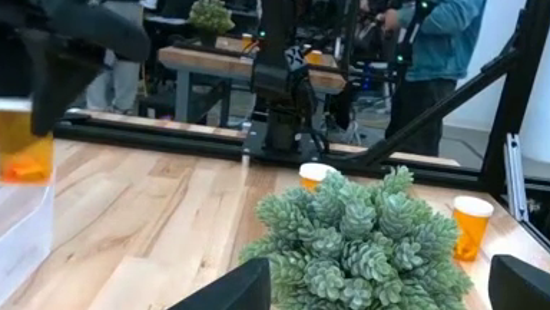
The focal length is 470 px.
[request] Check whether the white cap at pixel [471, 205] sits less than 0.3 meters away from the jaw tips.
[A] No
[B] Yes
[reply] [A] No
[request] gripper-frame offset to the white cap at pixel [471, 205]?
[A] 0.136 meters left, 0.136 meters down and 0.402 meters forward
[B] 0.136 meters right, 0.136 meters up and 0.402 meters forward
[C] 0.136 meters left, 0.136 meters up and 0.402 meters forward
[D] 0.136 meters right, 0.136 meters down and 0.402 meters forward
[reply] [D] 0.136 meters right, 0.136 meters down and 0.402 meters forward
